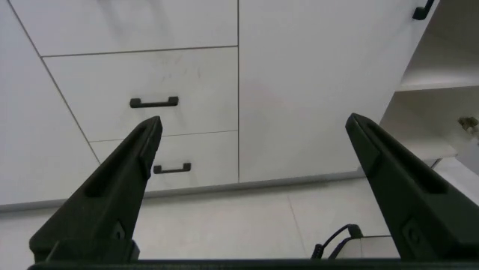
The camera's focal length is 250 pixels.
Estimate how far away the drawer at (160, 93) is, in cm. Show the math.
True size ≈ 36.6 cm
Edge pixels: (66, 99), (236, 89)
Apparent size = √((236 − 66)² + (99 − 89)²) = 170 px
Distance = focal length × true size / apparent size = 250 × 36.6 / 170 = 53.8 cm
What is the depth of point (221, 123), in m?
0.60
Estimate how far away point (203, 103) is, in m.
0.56
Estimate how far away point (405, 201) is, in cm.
8.5
